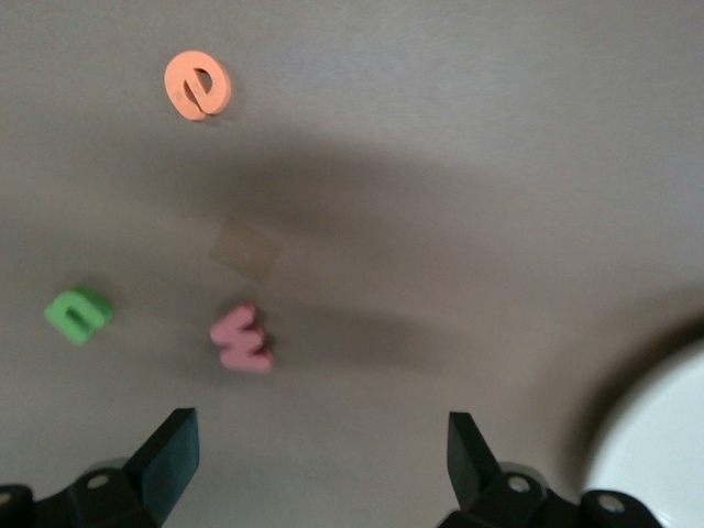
Q1. Point (606, 57) vs the beige plate located at (660, 441): is the first one nearer the camera?
A1. Yes

Q2. distance from camera to point (506, 121), in inches?
A2. About 7.4 inches

Q3. Is it more than 4 inches from the camera to point (406, 48)?
A3. Yes

Q4. Find the real distance, not the image one, between the beige plate located at (660, 441) and point (506, 121). In inches, please.
A4. About 7.7 inches

Q5. How far back from the lens is point (158, 499), in inches?
A5. About 4.7 inches

